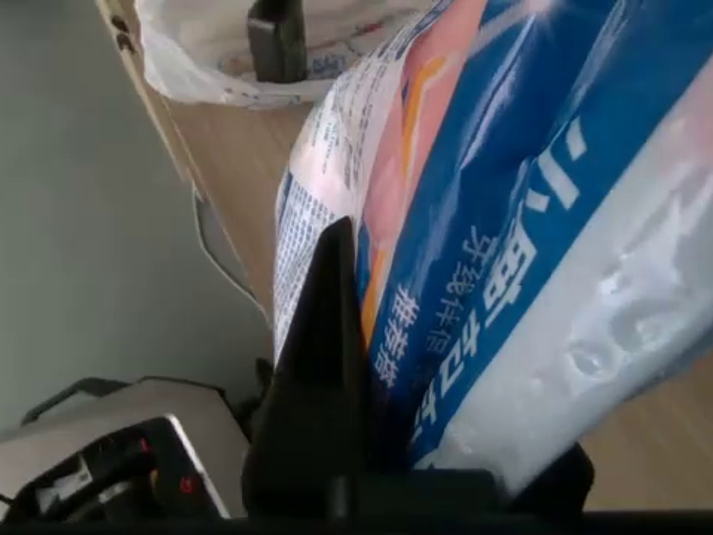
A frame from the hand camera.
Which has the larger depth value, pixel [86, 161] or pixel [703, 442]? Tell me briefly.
pixel [86, 161]
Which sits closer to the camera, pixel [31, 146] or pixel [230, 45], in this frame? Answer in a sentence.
Pixel [230, 45] is nearer the lens.
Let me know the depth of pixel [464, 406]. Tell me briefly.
7 cm.
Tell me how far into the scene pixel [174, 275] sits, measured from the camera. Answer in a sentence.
That's 127 cm.
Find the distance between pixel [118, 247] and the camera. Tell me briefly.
Depth: 130 cm.
